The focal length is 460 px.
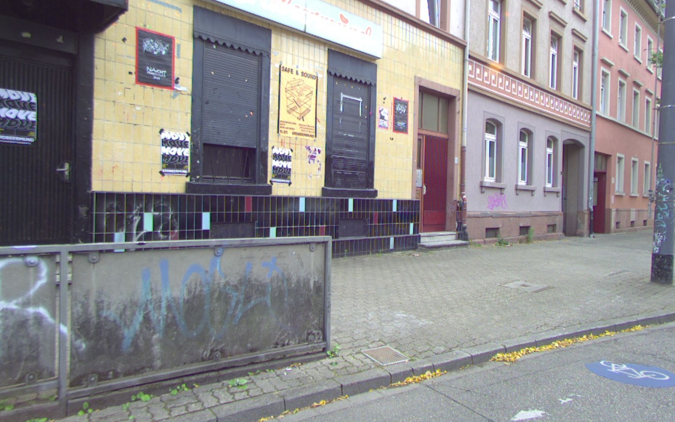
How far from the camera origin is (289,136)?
7978mm

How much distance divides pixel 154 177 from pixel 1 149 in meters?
1.77

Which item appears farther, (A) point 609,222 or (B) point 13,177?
(A) point 609,222

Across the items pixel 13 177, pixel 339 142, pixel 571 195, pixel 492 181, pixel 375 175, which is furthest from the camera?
pixel 571 195

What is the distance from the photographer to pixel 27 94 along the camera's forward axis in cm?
544

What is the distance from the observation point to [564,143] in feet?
54.9

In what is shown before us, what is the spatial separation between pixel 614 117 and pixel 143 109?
2091 cm

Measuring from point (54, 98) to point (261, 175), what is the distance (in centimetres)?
309

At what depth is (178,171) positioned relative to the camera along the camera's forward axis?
658 cm

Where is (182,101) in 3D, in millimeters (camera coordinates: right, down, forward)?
(-2263, -1539, 6594)

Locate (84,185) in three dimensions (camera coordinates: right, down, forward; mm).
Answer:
(-3261, -321, 5825)

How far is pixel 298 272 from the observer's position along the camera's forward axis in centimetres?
697

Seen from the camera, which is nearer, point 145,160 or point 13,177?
point 13,177

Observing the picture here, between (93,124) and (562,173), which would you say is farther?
(562,173)

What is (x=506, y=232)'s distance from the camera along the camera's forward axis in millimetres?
13697

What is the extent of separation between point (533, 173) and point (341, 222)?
8.97 m

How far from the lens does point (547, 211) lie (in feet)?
51.4

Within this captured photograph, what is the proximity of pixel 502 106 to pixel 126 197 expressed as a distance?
1087cm

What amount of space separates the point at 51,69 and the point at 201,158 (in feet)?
7.14

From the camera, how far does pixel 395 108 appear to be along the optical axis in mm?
9913

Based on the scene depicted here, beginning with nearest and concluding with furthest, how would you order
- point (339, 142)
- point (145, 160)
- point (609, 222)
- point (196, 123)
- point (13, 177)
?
point (13, 177), point (145, 160), point (196, 123), point (339, 142), point (609, 222)

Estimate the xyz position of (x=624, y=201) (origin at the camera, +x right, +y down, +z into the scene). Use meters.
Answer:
(13.71, -0.43, 22.00)

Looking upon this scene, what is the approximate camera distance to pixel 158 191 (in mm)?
6323
